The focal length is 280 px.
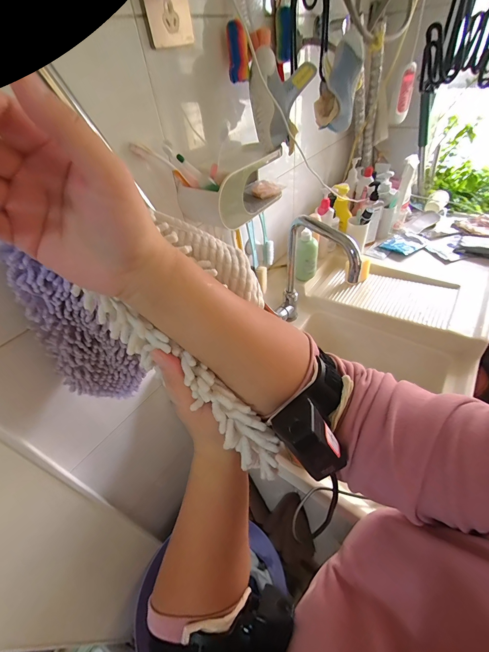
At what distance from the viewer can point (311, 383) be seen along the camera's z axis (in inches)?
9.07

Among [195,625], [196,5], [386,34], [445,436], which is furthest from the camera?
[386,34]

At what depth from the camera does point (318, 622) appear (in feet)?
0.749

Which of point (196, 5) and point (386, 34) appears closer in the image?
point (196, 5)

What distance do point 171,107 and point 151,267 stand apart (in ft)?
1.374

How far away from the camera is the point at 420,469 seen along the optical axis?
7.92 inches

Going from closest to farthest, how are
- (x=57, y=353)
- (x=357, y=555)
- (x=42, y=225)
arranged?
(x=42, y=225) → (x=357, y=555) → (x=57, y=353)

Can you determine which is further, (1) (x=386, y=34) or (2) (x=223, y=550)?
(1) (x=386, y=34)

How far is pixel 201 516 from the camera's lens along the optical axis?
247mm

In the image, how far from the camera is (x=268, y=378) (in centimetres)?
22.4

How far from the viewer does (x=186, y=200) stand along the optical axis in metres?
0.529

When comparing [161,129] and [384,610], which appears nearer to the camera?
[384,610]

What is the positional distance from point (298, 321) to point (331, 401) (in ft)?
2.069

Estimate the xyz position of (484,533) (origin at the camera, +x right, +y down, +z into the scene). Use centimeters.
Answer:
(15.8, 13.7, 18.7)

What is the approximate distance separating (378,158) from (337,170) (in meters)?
0.255

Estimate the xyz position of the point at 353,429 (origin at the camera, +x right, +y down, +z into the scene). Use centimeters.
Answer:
(8.8, 8.4, 23.1)

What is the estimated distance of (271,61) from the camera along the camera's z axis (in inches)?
18.84

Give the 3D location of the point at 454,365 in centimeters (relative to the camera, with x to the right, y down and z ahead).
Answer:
(52.0, 9.7, 70.5)

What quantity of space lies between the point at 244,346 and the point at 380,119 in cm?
113.9

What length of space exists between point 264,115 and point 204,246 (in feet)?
1.372

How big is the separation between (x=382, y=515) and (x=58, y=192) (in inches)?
14.11

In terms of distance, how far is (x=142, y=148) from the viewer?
43.2cm

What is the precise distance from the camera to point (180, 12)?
0.406 m
